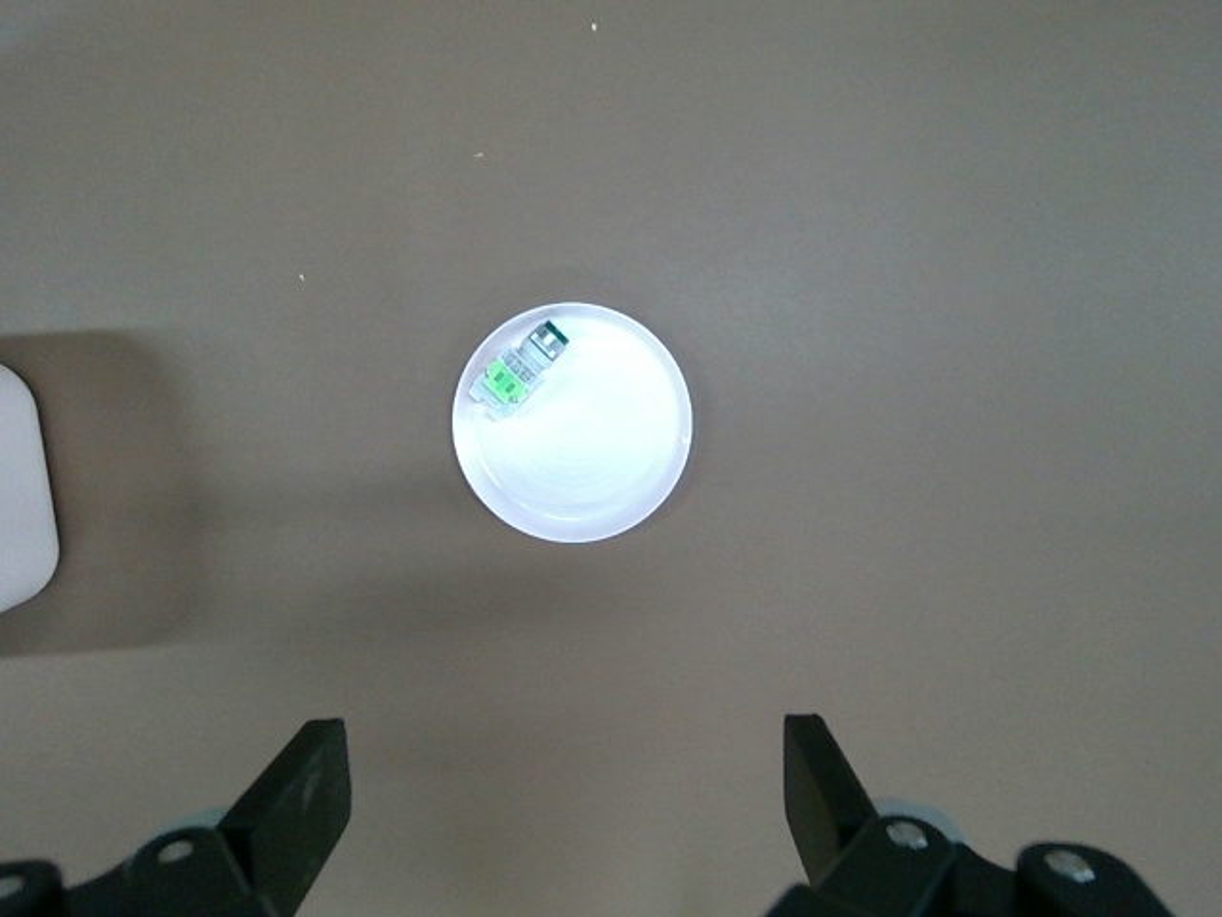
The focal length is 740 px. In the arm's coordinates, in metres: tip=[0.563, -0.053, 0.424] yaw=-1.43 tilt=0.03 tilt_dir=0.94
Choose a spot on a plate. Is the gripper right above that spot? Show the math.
Plate: at (587, 457)
Spot straight below the gripper: (608, 485)
Offset right in the image ~ -0.016 m
Offset up in the image ~ 0.022 m
Image right, in the arm's axes = (cos(yaw), sin(yaw)) = (cos(-1.43), sin(-1.43)) = (0.140, -0.990)
Image up, in the arm's axes = (-sin(yaw), cos(yaw)) = (0.990, 0.140)
Move = offset right * image right + offset up * image up = -0.016 * (0.140, -0.990) + 0.022 * (0.990, 0.140) = (0.020, 0.019) m
Target = tip + move = (0.563, -0.053) + (0.020, 0.019) = (0.583, -0.034) m
Distance to move = sqrt(0.020**2 + 0.019**2) = 0.028 m
Lined up (within 0.02 m)? 0.028 >= 0.02, so no
